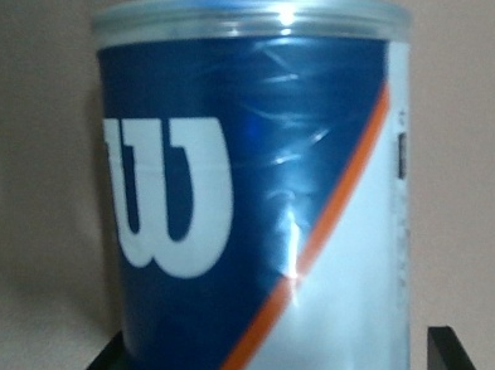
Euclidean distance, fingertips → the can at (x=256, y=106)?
The can at (x=256, y=106) is 9.6 centimeters away.

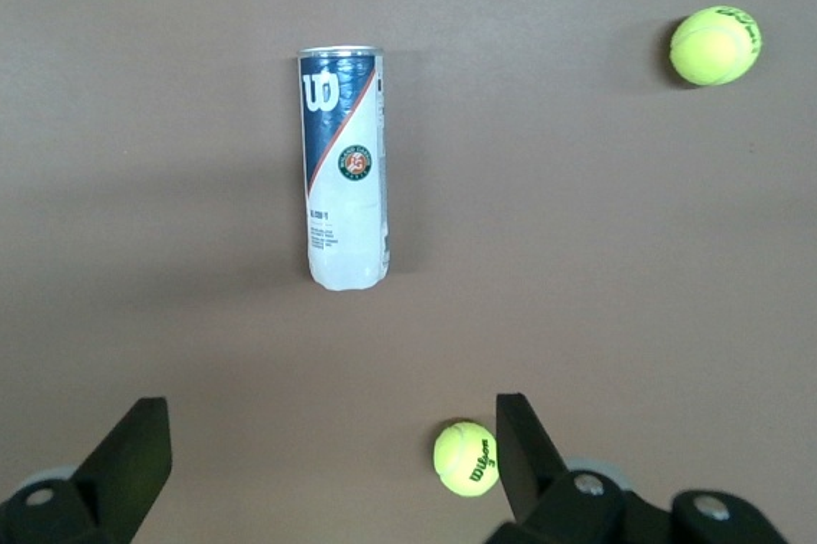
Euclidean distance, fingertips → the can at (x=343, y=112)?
The can at (x=343, y=112) is 31.9 centimeters away.

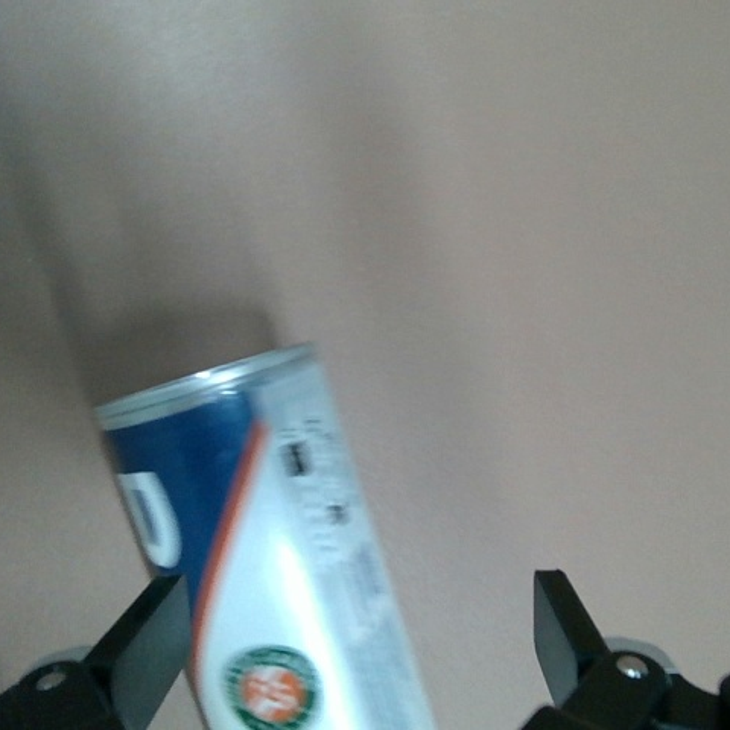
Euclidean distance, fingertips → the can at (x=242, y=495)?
The can at (x=242, y=495) is 4.4 centimeters away.

